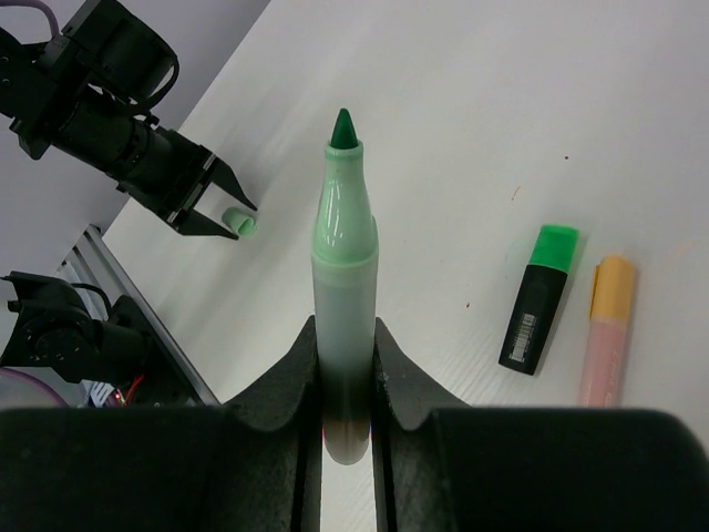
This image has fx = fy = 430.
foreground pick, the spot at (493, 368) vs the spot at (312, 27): the spot at (493, 368)
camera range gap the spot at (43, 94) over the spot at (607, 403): 1.9 in
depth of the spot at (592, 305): 10.7 in
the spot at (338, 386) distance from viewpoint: 4.3 in
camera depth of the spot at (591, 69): 13.6 in
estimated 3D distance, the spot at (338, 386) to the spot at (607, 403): 8.5 in
